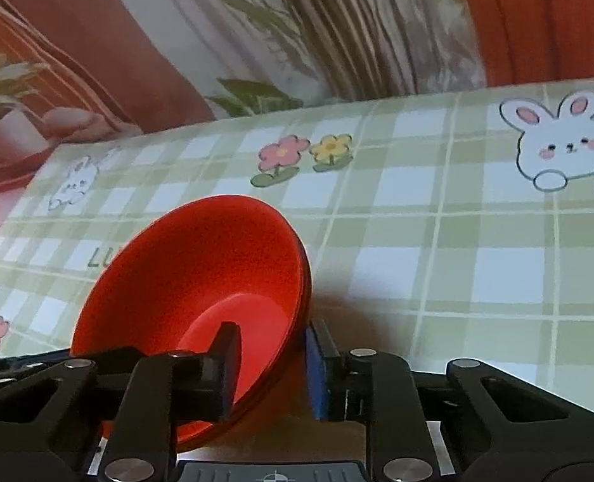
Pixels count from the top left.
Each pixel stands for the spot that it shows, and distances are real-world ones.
distance from pixel 557,113 to pixel 26,248 is roughly 0.485 m
Measured from the camera, the closer of pixel 553,19 and pixel 220,127 is pixel 553,19.
The distance between the lens and pixel 558,413 is 0.070 m.
Of the two, pixel 535,90 and pixel 26,248, the farther is pixel 26,248.
